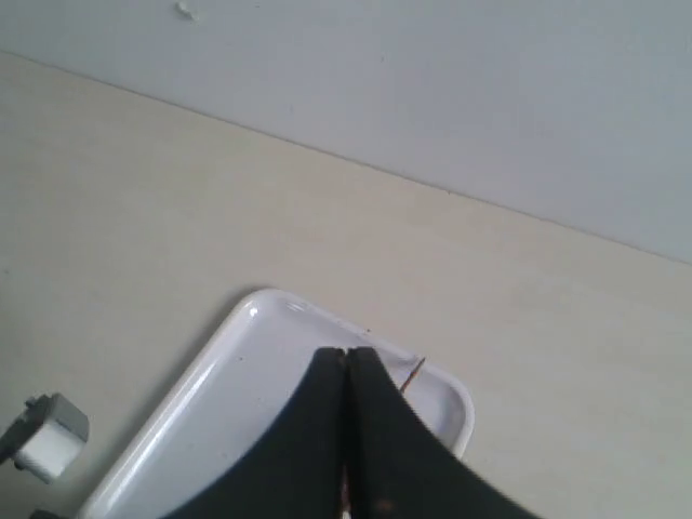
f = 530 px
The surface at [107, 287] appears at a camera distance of 45 centimetres.
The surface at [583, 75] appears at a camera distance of 33 centimetres.
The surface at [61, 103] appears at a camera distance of 60 centimetres.
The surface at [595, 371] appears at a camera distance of 38 centimetres.
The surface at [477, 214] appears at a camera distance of 47 centimetres.
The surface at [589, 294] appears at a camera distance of 42 centimetres.
